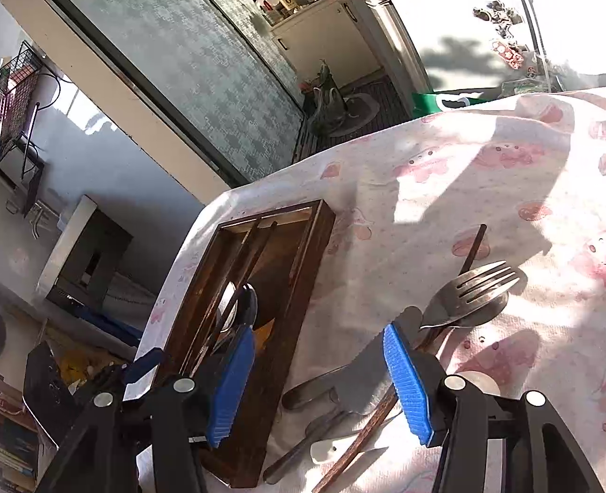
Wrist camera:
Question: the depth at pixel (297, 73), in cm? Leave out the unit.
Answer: 184.0

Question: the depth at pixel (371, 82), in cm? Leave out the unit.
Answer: 180.5

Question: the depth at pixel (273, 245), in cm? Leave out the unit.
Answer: 32.7

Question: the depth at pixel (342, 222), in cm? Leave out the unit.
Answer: 29.5

